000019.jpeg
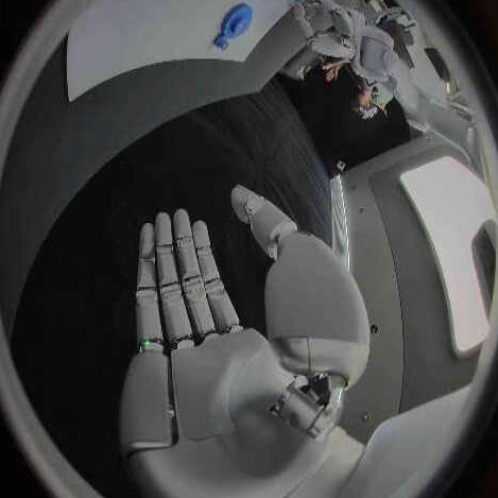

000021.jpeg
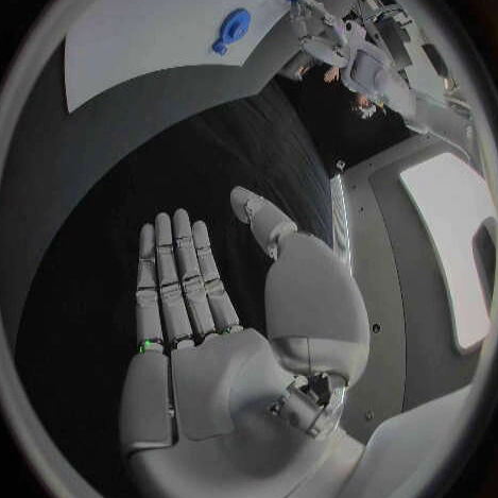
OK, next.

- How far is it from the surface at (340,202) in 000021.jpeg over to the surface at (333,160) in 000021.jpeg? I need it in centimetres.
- 78.0 cm
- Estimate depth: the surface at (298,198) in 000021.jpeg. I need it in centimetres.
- 138.4 cm
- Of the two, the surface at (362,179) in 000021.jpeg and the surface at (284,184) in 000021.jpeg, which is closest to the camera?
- The surface at (284,184) in 000021.jpeg
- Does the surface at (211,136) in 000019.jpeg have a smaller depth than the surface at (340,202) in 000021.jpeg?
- Yes
